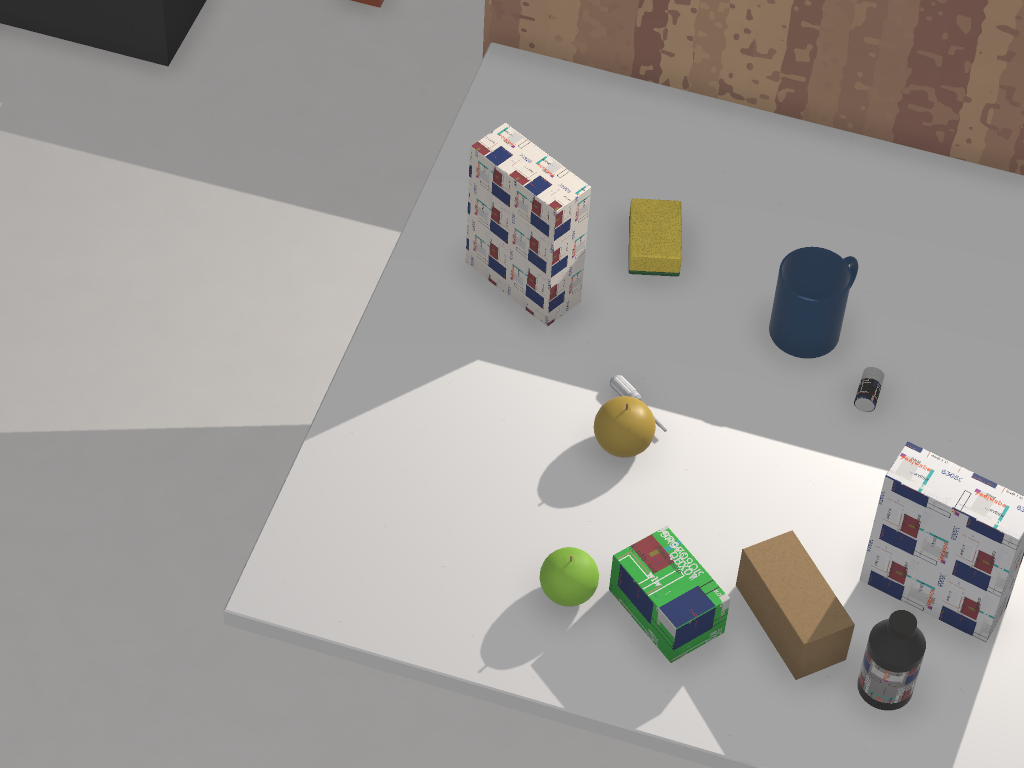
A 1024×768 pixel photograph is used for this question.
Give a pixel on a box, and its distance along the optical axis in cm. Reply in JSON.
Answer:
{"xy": [669, 594], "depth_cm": 288.0}

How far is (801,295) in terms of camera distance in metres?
3.22

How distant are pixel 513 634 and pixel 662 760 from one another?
94.5cm

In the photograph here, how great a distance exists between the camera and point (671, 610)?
2.87 metres

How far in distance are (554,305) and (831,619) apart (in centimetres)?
55.7

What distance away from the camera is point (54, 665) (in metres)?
3.86

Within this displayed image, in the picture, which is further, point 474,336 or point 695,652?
point 474,336

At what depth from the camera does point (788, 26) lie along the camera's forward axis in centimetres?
332.7

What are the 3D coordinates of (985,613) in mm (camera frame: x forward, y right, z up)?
(2901, 520, -252)

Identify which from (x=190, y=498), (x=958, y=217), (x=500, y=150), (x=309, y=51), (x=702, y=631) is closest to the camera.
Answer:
(x=702, y=631)

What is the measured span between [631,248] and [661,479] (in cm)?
33.0

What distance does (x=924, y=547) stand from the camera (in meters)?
2.88

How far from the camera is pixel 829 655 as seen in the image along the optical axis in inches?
113.75

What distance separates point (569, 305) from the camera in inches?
126.43

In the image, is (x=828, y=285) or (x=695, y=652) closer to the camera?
(x=695, y=652)

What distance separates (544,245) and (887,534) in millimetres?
537

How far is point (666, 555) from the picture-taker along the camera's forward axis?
2.91 m

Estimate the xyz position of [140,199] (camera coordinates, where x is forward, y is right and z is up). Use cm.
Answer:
(444.9, -62.6, 31.1)
